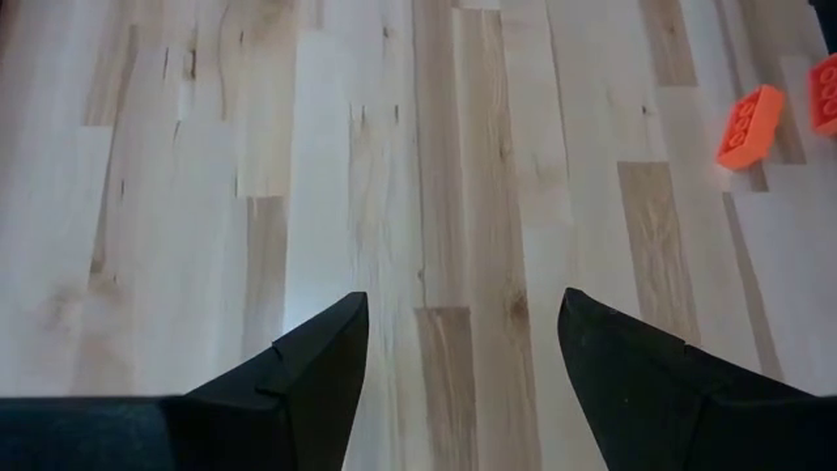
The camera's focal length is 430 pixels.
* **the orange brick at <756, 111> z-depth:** 0.34 meters
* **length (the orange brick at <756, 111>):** 0.07 meters
